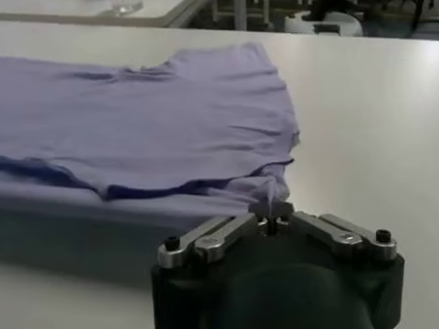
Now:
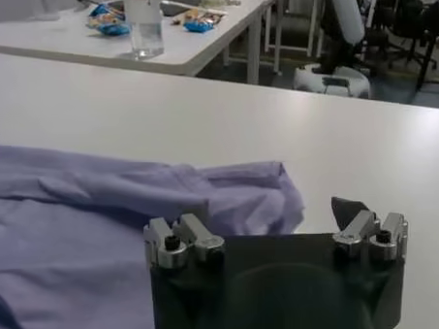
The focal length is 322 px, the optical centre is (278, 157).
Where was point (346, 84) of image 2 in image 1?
[337, 30]
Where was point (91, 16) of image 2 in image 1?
out of view
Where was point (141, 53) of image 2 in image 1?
[122, 9]
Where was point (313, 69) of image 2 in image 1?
[303, 17]
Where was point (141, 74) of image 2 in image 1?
[123, 29]
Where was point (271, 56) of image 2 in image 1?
[261, 7]
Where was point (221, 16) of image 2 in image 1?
out of view
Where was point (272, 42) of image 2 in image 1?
out of view
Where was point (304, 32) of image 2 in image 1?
out of view
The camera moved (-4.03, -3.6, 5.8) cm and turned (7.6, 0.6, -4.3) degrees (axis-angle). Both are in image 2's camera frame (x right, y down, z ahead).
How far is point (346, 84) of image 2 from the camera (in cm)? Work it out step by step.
In image 1: (337, 30)
Lens distortion: small
With the camera's turn undone = (337, 30) rotated by (-7.6, -0.6, 4.3) degrees = (339, 82)
Disparity in x = 339 - 346 = -7 px, too small to triangulate
Depth by eye ~ 223.9 cm
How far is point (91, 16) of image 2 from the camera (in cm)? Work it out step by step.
In image 1: out of view, so can't triangulate
Depth by eye ~ 96.2 cm
